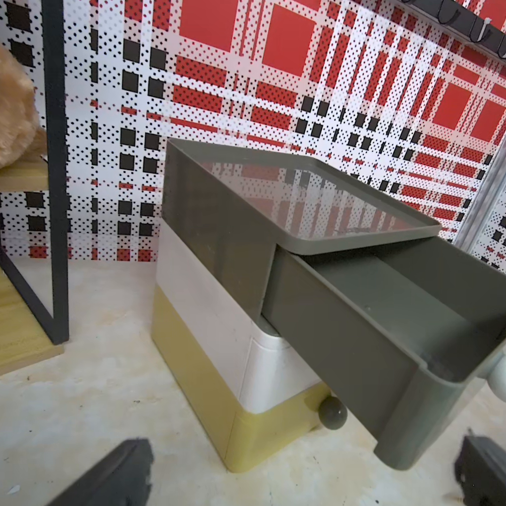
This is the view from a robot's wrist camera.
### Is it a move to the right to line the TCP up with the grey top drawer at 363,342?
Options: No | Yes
Yes

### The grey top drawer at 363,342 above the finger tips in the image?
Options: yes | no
yes

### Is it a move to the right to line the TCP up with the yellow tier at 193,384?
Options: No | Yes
No

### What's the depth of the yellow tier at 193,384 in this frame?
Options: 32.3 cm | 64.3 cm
32.3 cm

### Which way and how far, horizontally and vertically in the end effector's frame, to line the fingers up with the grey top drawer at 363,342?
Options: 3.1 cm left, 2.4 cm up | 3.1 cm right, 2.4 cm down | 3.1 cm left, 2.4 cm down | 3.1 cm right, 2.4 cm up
3.1 cm right, 2.4 cm down

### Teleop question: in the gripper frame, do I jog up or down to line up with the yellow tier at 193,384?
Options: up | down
down

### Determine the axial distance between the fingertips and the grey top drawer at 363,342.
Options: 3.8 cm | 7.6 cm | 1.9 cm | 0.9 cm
7.6 cm

